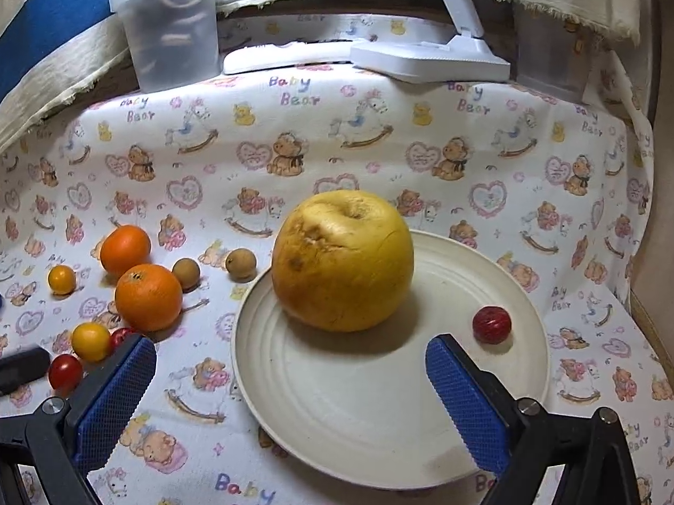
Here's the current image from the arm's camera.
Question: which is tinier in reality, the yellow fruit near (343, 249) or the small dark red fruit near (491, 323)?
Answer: the small dark red fruit

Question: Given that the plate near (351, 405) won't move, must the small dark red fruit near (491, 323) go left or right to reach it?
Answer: left

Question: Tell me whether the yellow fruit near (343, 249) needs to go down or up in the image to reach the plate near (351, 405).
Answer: down

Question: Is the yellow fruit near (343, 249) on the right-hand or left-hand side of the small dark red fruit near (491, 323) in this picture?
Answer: left

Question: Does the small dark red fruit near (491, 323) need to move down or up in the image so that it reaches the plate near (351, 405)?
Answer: down

